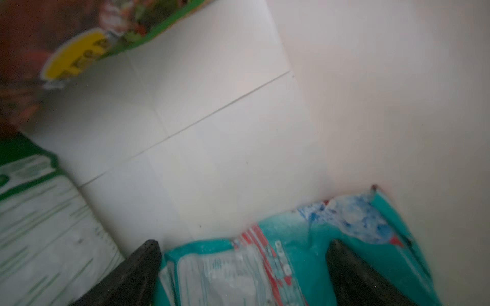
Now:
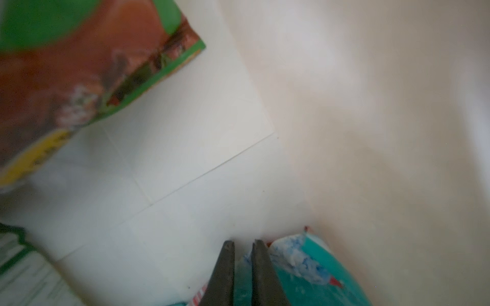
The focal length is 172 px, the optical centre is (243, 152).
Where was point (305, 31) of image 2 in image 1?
out of view
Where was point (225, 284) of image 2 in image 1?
on the gripper
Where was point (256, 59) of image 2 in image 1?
out of view
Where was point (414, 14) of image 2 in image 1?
out of view
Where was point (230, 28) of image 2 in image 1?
out of view
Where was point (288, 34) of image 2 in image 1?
out of view
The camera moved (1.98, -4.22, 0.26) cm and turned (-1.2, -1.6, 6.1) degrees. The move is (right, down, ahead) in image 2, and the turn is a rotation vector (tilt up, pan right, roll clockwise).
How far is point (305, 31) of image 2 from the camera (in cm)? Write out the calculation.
Match in image 1: out of view, so can't triangulate
Estimated depth ≈ 7.7 cm
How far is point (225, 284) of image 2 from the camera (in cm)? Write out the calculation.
Match in image 1: it moves with the camera, so can't triangulate
Estimated depth ≈ 6.4 cm
